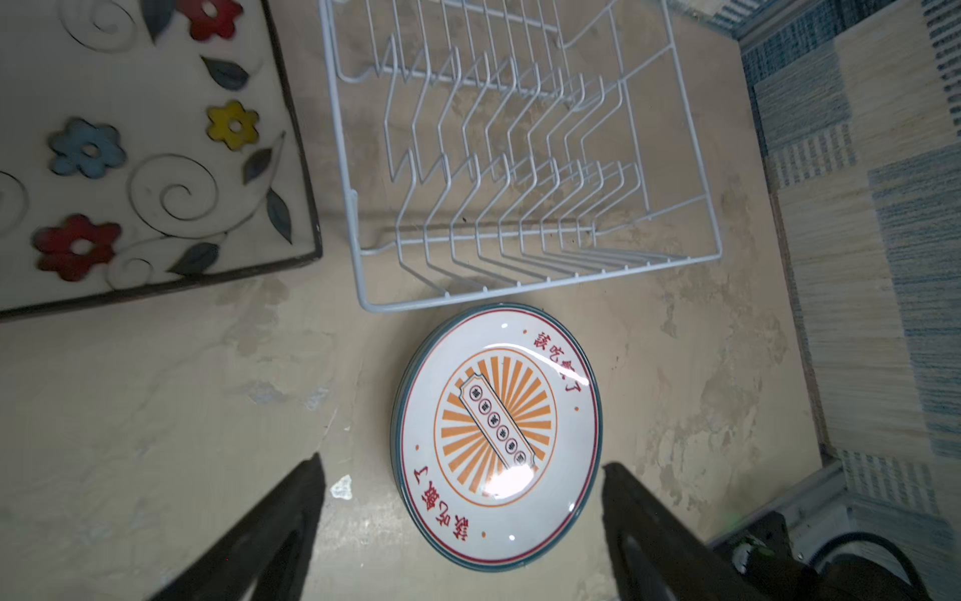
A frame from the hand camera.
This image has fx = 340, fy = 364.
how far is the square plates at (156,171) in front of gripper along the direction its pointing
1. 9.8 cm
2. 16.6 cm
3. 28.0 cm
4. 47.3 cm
2. 16.6 cm

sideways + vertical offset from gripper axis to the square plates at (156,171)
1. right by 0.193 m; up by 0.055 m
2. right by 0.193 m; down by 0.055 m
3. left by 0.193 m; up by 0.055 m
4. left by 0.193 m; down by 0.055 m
3. left by 0.193 m; up by 0.055 m

